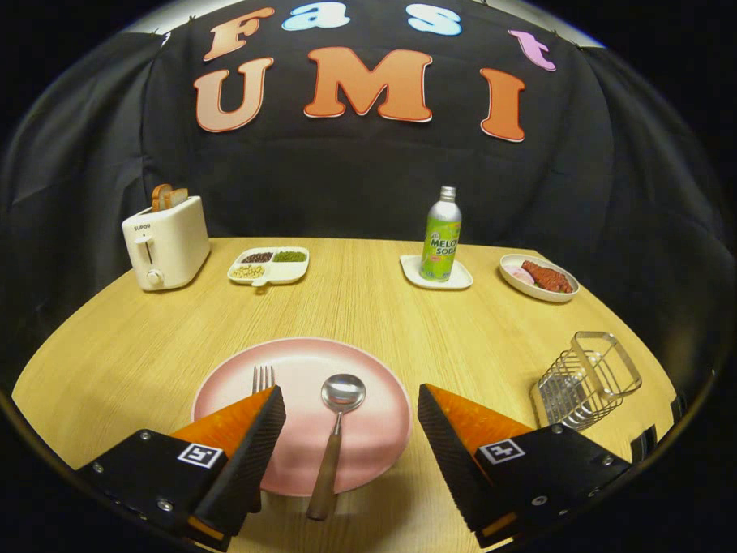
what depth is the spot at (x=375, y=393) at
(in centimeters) 24.7 centimeters
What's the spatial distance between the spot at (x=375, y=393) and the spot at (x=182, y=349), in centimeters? 25.9 centimeters
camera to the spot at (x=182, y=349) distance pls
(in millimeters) 278 millimeters
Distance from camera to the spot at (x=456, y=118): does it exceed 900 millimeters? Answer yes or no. no
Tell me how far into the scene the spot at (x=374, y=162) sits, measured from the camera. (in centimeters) 69.8 centimeters
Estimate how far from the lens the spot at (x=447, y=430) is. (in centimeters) 9.2 centimeters
